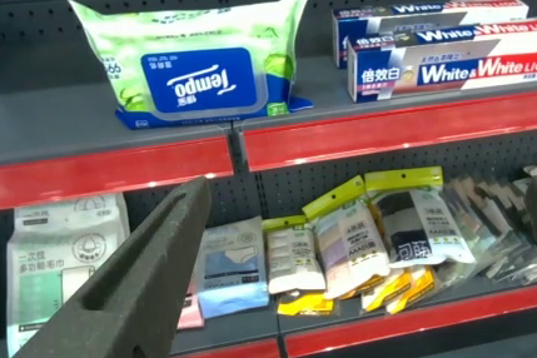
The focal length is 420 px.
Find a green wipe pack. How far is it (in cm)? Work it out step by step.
Pixel: (200, 65)
Opposite edges: (103, 64), (293, 57)
Span in pixels = sqrt((293 - 103)^2 + (64 - 57)^2) = 190 px
Actual span ≈ 16.8 cm
Distance = focal length * actual span / span in pixels = 420 * 16.8 / 190 = 37.1 cm
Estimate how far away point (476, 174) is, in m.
0.90
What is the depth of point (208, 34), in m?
0.36
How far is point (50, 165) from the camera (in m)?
0.39
